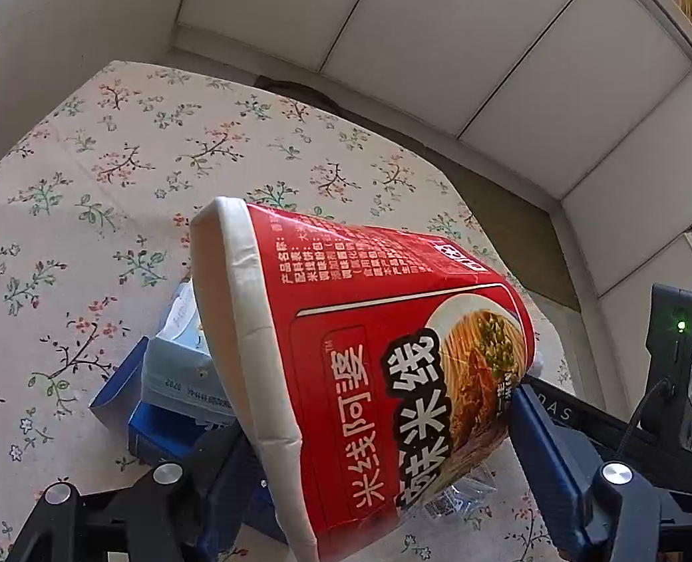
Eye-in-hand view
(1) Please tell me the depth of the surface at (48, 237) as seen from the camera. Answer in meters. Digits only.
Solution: 0.241
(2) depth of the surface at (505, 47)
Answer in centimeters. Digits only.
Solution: 80.0
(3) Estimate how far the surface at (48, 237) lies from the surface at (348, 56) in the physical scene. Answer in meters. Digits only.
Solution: 0.836
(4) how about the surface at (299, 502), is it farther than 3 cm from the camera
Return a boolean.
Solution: True
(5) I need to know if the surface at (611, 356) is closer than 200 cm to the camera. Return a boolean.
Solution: True
